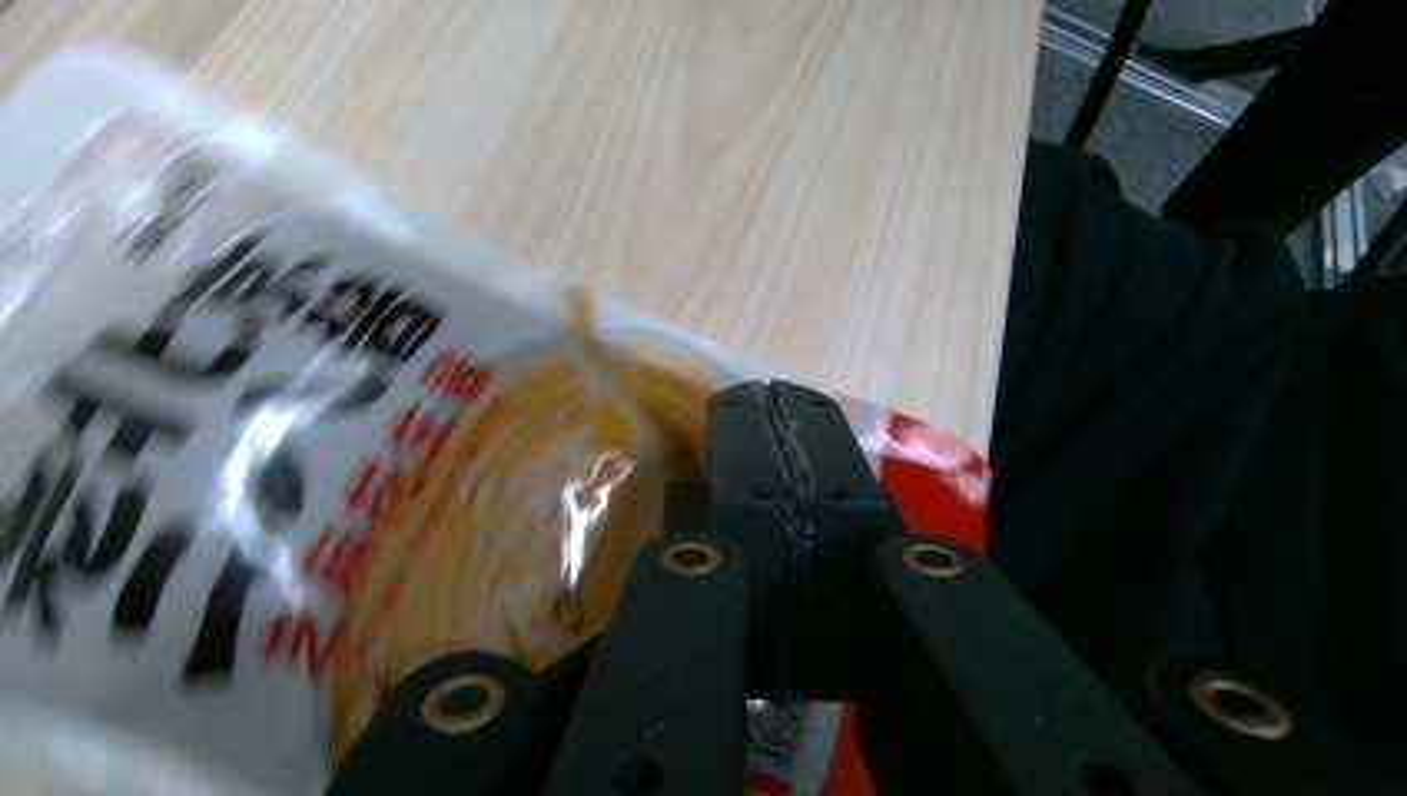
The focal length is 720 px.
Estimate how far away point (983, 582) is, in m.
0.061
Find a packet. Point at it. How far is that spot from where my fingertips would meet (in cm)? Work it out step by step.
Where the fingertips would meet: pixel (765, 446), depth ≈ 11.4 cm
Packet: pixel (350, 439), depth ≈ 9.4 cm
Ahead = object depth - fingertip depth = 9.4 - 11.4 = -2.0 cm
Right of the fingertips ≈ -5.6 cm
Down from the fingertips ≈ -0.2 cm
Total distance = √(ahead² + right² + down²) = √((-2.0)² + (-5.6)² + (-0.2)²) = 5.9 cm
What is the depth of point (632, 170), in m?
0.141
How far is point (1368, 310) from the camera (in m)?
0.238
